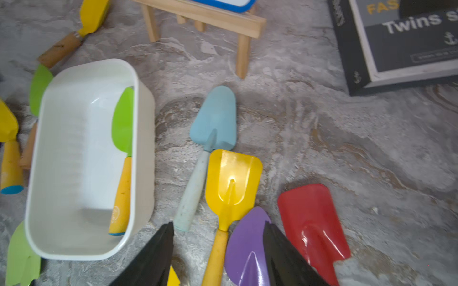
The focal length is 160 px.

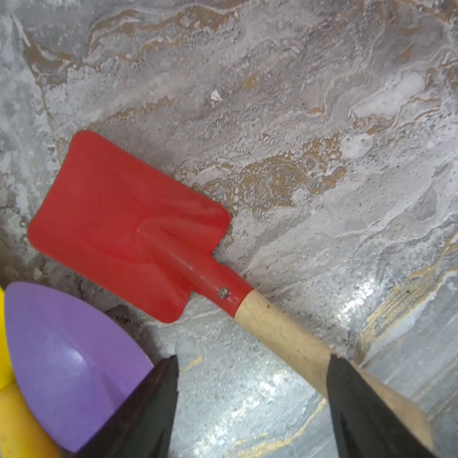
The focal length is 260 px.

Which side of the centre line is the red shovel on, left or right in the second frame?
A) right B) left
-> B)
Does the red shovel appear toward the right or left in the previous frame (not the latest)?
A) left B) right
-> B)
